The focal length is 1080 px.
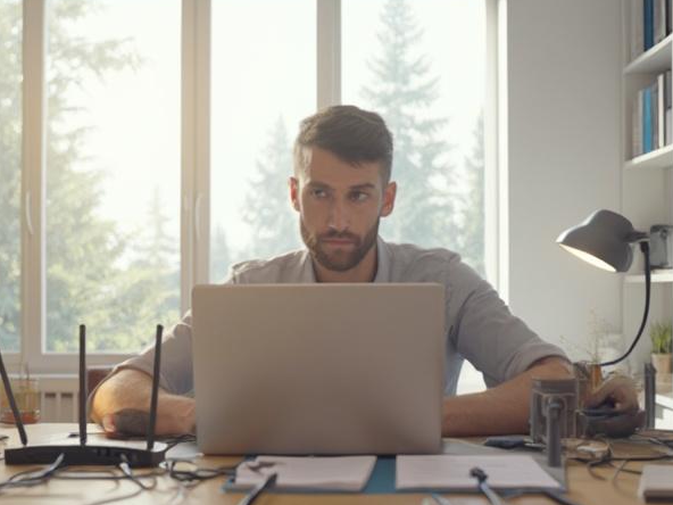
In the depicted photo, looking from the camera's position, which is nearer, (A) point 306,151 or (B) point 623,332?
(A) point 306,151

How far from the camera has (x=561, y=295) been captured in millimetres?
4677

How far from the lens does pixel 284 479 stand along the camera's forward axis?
143cm

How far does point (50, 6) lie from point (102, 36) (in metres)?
0.27

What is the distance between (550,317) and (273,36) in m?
1.75

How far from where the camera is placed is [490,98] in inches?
193

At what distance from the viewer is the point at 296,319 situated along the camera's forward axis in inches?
63.2

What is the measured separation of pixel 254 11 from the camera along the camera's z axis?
4852 millimetres

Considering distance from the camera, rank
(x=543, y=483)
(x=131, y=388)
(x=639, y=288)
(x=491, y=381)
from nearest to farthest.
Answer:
(x=543, y=483) < (x=131, y=388) < (x=491, y=381) < (x=639, y=288)

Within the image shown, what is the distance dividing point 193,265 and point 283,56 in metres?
1.03

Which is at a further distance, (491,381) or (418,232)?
(418,232)

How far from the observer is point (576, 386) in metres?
1.74

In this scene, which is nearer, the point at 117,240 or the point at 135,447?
the point at 135,447

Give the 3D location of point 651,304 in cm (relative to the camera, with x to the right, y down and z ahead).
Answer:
(130, 21, 448)

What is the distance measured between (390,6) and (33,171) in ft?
5.81

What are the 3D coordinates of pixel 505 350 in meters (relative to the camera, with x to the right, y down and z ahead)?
(0.38, 0.22, 2.42)

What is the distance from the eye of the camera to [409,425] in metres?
1.65

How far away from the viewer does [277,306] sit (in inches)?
63.5

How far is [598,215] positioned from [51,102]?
3044 mm

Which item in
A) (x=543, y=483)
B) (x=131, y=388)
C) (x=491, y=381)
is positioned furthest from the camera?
(x=491, y=381)

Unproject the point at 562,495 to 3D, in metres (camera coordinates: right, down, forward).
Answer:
(0.29, 0.31, 1.38)

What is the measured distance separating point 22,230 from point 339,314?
136 inches

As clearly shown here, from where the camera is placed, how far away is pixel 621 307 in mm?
4686
